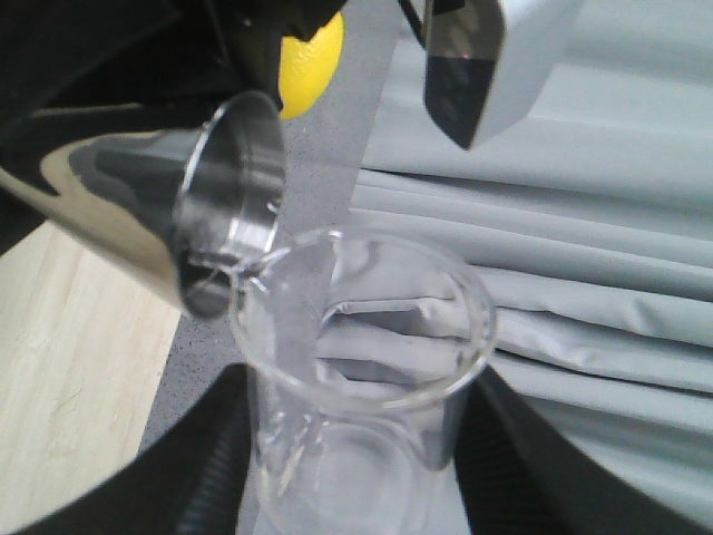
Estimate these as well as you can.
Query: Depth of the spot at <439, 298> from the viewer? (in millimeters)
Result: 134 millimeters
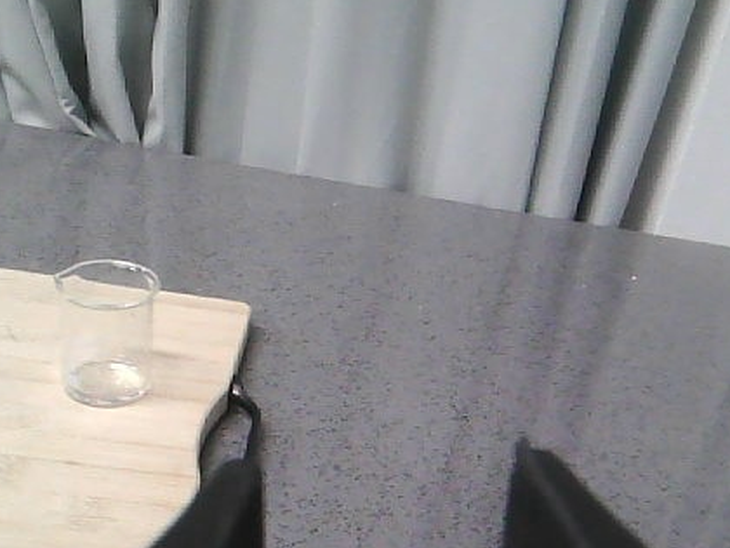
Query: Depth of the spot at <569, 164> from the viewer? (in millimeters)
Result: 827 millimeters
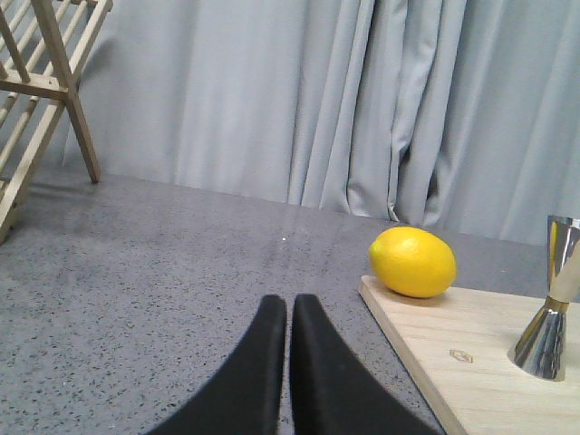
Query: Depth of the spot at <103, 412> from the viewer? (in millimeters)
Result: 243 millimeters
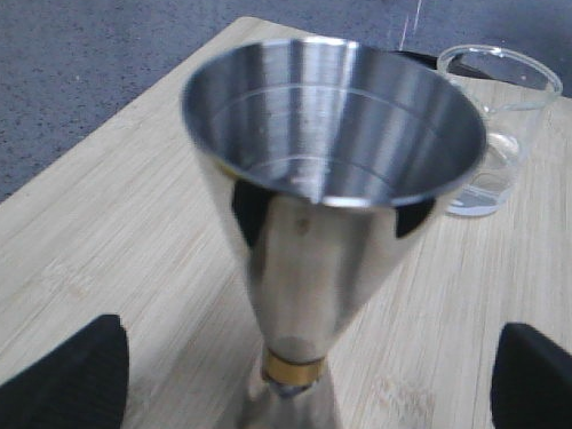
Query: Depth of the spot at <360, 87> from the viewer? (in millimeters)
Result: 106 millimeters
